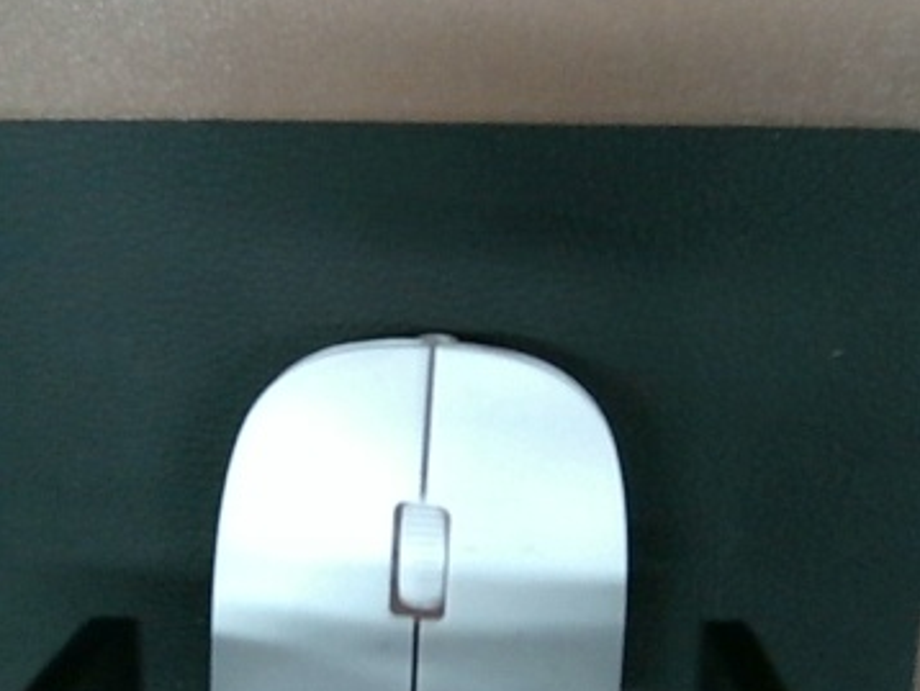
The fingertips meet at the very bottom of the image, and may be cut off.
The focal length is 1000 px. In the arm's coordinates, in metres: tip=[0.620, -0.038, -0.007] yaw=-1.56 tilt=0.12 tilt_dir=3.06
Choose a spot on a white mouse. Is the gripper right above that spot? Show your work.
White mouse: at (415, 628)
Going straight down, the gripper lands at: (418, 680)
Error right in the picture: about 0.001 m
Error up in the picture: about 0.021 m
Picture right, in the arm's axes = (cos(yaw), sin(yaw)) = (cos(-1.56), sin(-1.56)) = (0.011, -1.000)
Picture up, in the arm's axes = (-sin(yaw), cos(yaw)) = (1.000, 0.011)
Move = error right * picture right + error up * picture up = 0.001 * (0.011, -1.000) + 0.021 * (1.000, 0.011) = (0.021, -0.001) m
New position = tip + move = (0.620, -0.038) + (0.021, -0.001) = (0.641, -0.039) m
Distance to move = sqrt(0.021^2 + (-0.001)^2) = 0.021 m
Lined up (within 0.02 m)? 0.021 >= 0.02, so no
